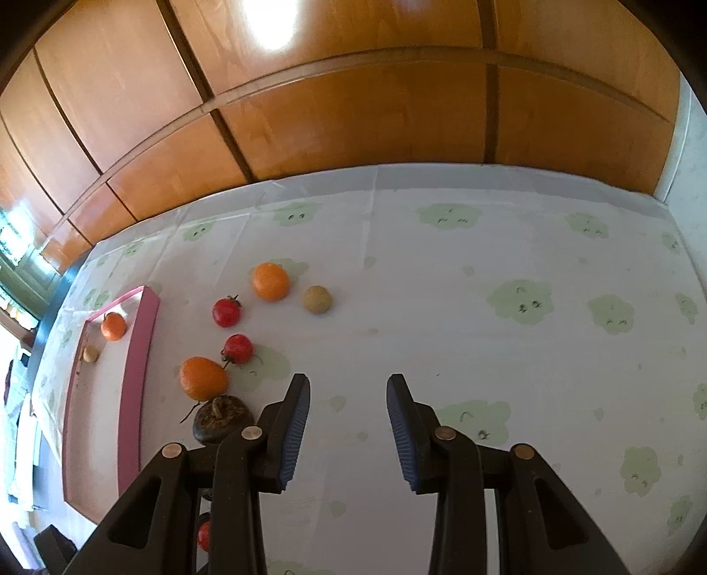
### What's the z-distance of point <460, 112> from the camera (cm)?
~26.0cm

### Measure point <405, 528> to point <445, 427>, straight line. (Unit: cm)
~11.8cm

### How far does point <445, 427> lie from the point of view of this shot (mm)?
~78mm

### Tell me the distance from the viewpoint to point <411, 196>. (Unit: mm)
~287mm

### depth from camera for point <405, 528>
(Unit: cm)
~13.2cm

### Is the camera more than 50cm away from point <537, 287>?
No

